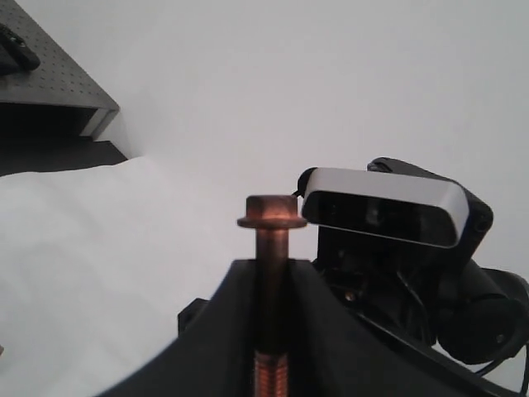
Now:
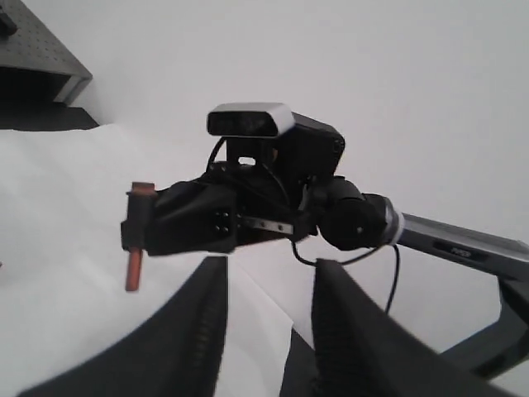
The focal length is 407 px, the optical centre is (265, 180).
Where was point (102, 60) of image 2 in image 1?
[129, 91]
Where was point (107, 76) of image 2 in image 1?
[135, 107]
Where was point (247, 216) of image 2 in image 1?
moved
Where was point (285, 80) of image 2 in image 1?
[325, 103]
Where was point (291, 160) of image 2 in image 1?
moved
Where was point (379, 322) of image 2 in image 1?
on the gripper
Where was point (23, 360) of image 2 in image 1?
out of view
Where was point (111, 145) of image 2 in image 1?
[140, 180]
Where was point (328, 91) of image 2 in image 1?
[375, 113]
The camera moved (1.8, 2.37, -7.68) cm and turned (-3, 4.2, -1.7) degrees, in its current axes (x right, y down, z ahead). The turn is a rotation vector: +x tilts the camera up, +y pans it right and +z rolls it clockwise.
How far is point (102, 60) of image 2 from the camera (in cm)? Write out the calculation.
In image 1: (129, 91)
Lens distortion: small
Corrected for the turn = (129, 91) rotated by (3, -4.2, 1.7) degrees = (96, 61)
Shift in x = 96 - 102 = -6 px, too small to triangulate
Estimated depth ~ 82.7 cm
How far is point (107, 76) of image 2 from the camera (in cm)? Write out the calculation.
In image 1: (135, 107)
Lens distortion: small
Corrected for the turn = (135, 107) rotated by (3, -4.2, 1.7) degrees = (102, 78)
Shift in x = 102 - 107 = -5 px, too small to triangulate
Estimated depth ~ 83.2 cm
